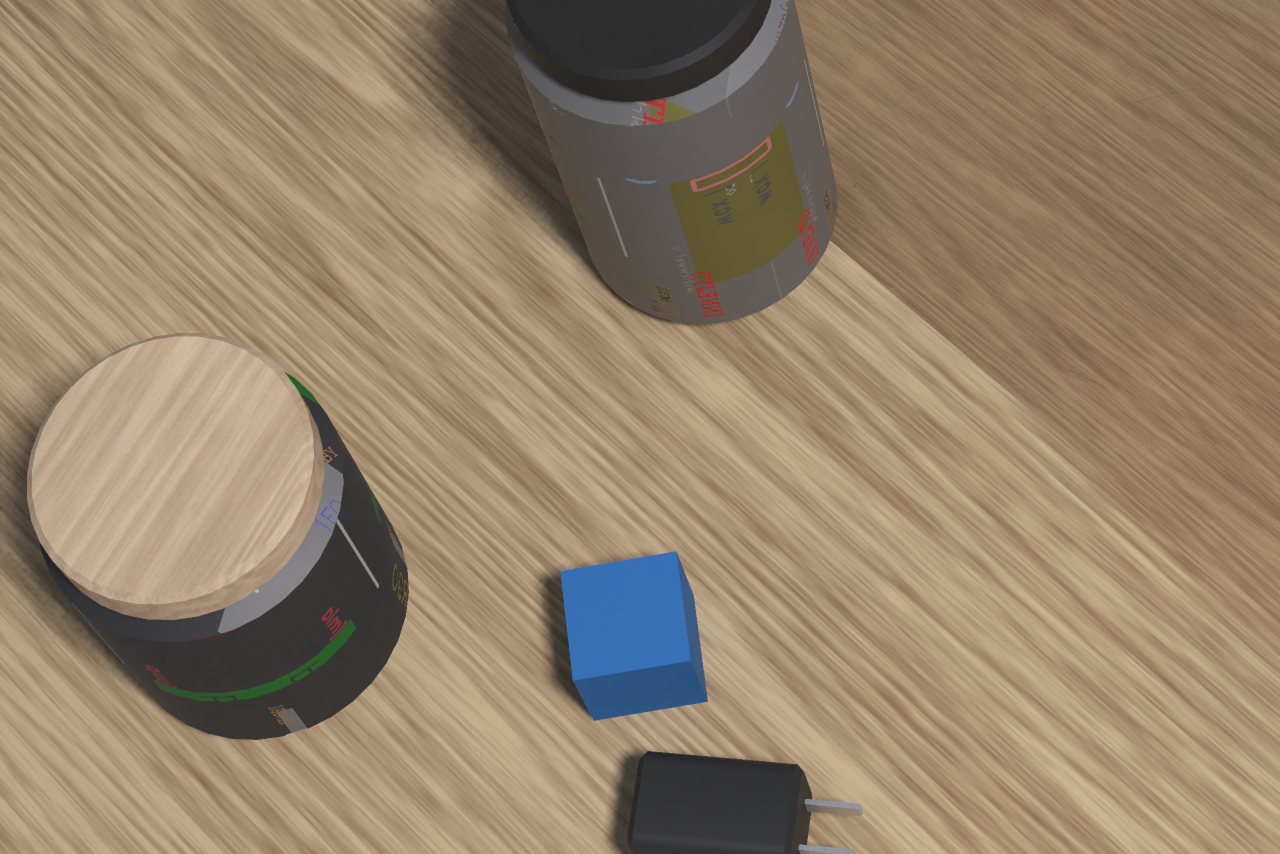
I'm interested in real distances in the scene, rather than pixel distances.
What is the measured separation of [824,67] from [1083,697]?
216mm

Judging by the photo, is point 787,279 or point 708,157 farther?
point 787,279

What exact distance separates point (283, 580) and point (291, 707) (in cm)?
6.5

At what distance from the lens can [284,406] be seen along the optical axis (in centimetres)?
86.7

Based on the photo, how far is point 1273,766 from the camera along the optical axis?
891 millimetres

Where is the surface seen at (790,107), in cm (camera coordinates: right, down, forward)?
(4.0, -8.6, 89.6)

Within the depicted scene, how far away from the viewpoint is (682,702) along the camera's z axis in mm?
923

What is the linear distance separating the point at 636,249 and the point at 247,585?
154 mm

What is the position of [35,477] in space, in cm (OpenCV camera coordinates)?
(-15.8, 1.3, 87.0)

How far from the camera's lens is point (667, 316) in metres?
0.967

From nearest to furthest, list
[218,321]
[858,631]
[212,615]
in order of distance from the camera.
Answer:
1. [212,615]
2. [858,631]
3. [218,321]

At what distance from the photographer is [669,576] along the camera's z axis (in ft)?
2.974

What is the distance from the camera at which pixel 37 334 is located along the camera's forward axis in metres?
1.009

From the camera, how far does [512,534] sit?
0.955m

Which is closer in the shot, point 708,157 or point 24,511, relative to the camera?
point 708,157

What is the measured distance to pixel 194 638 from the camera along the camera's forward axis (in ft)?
2.840

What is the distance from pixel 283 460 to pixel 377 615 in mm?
76
